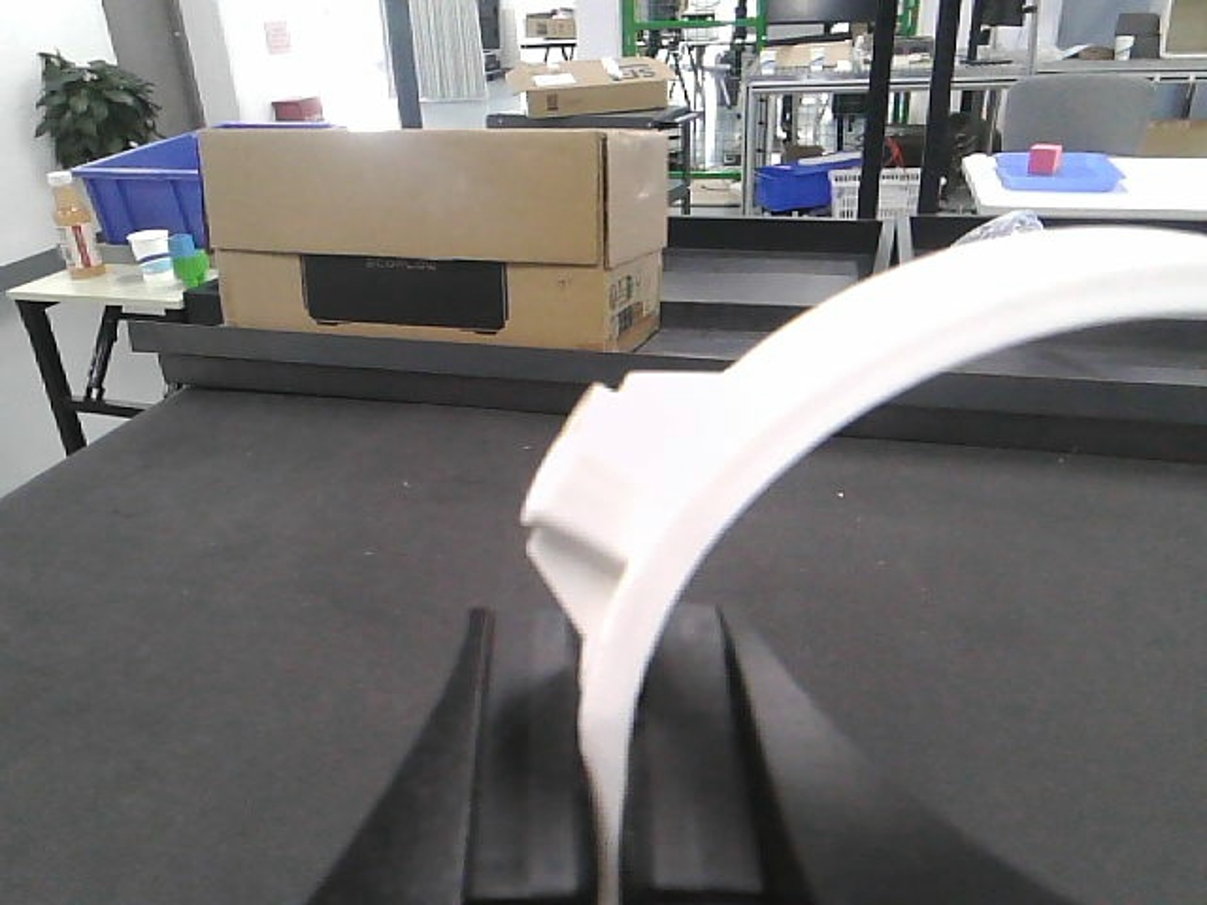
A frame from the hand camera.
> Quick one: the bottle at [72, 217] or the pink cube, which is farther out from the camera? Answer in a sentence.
The more distant is the pink cube.
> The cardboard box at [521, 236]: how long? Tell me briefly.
Around 0.51 m long.
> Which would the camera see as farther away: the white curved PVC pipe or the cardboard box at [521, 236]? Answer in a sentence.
The cardboard box lies farther out.
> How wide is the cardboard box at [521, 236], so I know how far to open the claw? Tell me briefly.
Roughly 0.21 m.
